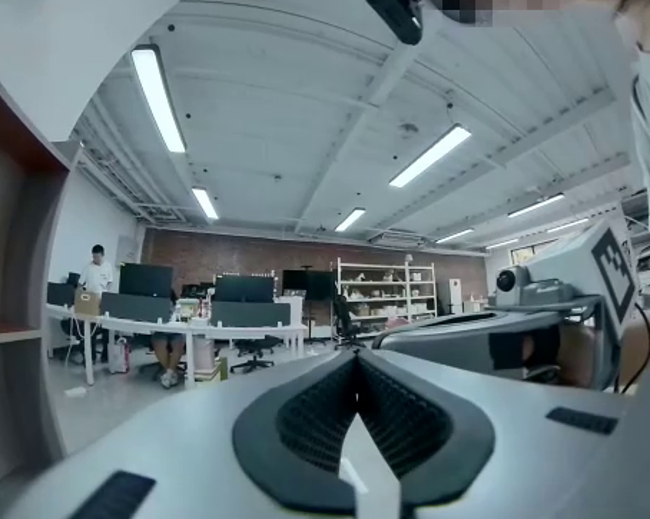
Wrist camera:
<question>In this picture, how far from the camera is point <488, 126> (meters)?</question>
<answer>1.76 metres</answer>
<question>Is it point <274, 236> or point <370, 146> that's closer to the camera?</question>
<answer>point <370, 146></answer>
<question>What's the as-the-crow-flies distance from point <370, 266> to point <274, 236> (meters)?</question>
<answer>2.29 metres</answer>
